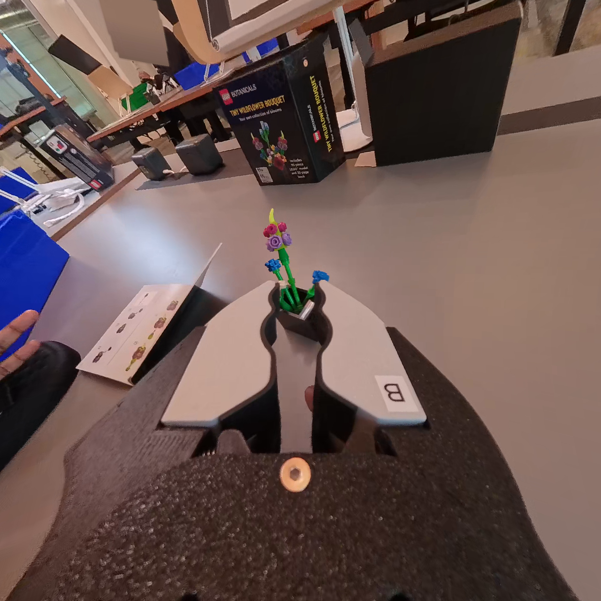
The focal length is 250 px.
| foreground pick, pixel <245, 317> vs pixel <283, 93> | pixel <245, 317> |
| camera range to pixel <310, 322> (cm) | 18.0 |
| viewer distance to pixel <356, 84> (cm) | 31.9 |
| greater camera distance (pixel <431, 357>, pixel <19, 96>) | pixel <19, 96> |
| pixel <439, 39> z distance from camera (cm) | 21.6 |
